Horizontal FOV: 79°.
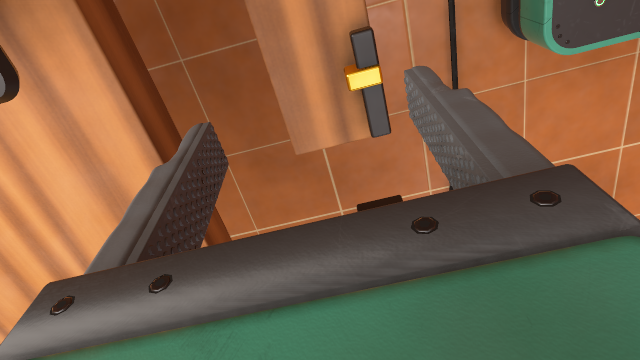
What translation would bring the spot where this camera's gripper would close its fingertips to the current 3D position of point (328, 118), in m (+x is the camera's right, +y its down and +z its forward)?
(0.010, -0.014, 0.087)

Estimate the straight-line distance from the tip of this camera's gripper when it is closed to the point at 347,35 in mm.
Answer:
87

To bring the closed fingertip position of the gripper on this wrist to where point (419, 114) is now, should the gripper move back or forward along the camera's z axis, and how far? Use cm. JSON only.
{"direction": "back", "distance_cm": 2.6}

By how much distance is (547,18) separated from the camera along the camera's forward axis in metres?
0.771

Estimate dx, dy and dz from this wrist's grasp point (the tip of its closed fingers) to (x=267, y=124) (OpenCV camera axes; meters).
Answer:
(-0.150, -0.134, 0.958)

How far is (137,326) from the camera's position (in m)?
0.066

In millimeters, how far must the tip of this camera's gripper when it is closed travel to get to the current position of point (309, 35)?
84

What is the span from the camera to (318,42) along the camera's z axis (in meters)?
0.243

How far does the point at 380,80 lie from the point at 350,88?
0.019m

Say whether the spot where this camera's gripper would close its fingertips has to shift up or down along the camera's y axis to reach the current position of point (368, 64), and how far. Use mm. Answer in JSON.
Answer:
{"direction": "up", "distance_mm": 42}

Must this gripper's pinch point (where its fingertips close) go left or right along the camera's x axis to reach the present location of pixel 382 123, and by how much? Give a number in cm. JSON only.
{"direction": "right", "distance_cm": 4.5}

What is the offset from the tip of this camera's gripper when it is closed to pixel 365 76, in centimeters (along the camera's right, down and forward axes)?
(3.2, -3.4, 5.3)

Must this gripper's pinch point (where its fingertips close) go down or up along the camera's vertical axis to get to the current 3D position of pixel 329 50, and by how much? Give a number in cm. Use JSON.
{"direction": "up", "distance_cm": 5.3}

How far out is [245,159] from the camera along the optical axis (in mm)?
1200

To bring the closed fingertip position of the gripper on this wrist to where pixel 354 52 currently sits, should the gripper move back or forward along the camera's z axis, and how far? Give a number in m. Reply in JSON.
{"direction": "forward", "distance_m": 0.050}

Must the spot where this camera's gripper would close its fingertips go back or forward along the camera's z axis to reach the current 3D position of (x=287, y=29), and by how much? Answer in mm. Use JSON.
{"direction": "forward", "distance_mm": 55}

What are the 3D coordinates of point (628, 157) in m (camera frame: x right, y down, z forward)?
(0.980, -0.071, 1.238)

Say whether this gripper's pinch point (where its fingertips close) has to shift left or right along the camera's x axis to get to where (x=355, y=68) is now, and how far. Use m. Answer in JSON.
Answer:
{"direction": "right", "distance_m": 0.026}

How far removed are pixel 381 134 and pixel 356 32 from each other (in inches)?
2.68
